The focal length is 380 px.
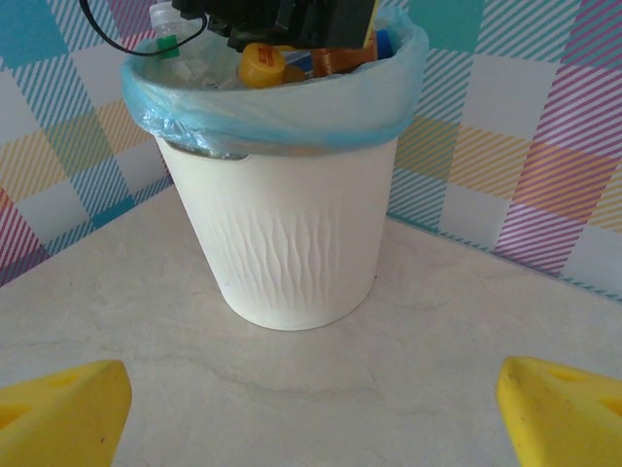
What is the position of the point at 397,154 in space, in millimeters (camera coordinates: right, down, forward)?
(138, -122, 577)

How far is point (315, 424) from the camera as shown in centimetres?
37.9

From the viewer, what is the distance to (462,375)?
16.05 inches

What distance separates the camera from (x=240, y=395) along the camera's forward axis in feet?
1.335

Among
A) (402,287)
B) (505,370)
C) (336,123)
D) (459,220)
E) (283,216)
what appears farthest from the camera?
(459,220)

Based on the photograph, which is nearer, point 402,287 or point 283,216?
point 283,216

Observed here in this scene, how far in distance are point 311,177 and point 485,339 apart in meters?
0.294

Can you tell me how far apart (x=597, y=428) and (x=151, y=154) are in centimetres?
79.5

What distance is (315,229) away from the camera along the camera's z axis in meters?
0.351

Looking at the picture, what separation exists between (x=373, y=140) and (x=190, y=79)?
0.650ft

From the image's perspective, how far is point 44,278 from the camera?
56.2 centimetres

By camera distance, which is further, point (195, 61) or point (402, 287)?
point (402, 287)

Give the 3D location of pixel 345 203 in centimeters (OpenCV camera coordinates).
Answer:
(3.5, -2.8, 34.2)

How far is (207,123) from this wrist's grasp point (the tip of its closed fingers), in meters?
0.226

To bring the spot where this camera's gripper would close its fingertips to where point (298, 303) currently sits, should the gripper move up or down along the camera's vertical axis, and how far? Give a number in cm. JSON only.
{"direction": "down", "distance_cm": 4.1}

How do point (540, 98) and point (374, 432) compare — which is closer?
point (374, 432)

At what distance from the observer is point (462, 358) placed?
423 mm

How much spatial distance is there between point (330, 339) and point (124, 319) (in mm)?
269

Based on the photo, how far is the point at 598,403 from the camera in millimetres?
67

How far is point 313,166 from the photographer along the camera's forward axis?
299 mm

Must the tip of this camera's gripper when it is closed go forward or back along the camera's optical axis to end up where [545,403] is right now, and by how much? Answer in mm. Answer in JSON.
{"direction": "back", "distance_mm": 17}

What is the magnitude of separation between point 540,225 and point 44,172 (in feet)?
2.433

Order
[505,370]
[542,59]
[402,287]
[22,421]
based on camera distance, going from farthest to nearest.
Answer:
[402,287] → [542,59] → [505,370] → [22,421]

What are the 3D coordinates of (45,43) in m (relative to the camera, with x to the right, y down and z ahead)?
(-0.376, -0.275, 0.544)

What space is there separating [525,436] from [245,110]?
0.238m

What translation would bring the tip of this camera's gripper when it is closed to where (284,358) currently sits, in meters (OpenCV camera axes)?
(-0.027, 0.107, 0.345)

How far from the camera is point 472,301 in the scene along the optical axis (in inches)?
18.96
